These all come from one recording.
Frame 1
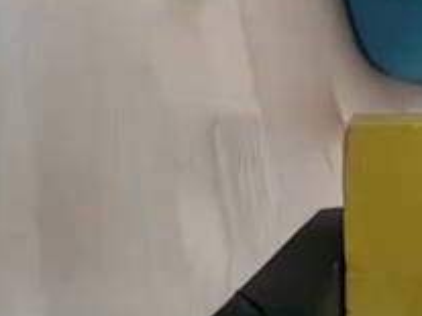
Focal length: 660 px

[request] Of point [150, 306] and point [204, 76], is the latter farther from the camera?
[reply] yes
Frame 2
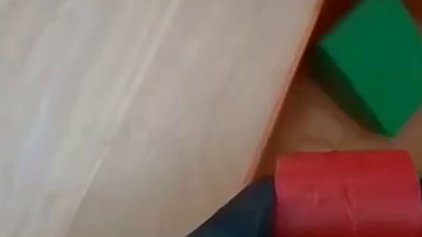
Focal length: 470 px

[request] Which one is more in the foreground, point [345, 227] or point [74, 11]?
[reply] point [345, 227]
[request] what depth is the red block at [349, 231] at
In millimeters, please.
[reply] 90 mm
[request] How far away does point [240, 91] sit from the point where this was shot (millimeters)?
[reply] 159 mm
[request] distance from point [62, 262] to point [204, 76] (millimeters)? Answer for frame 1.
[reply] 96 mm
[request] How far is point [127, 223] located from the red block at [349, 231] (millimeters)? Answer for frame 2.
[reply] 82 mm
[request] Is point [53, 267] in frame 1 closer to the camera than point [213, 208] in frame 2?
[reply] no
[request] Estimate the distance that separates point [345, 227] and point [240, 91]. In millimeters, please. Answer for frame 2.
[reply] 76 mm
